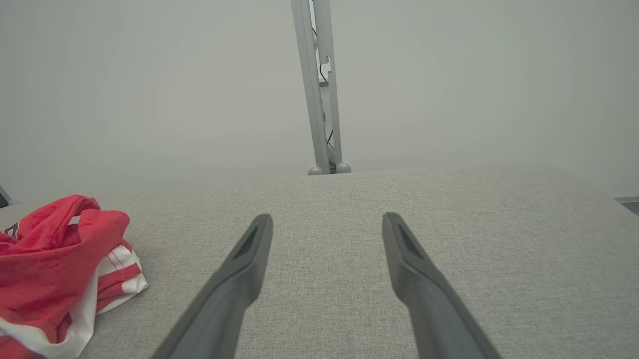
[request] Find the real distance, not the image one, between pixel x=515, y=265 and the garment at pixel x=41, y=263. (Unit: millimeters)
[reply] 370 millimeters.
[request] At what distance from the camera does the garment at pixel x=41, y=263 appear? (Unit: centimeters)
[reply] 18.6 centimeters.
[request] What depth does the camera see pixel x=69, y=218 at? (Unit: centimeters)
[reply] 24.0 centimeters.
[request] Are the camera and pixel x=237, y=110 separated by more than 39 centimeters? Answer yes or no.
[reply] Yes.
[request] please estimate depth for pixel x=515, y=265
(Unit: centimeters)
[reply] 23.0 centimeters.
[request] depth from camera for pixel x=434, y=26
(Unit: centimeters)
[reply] 57.1 centimeters.
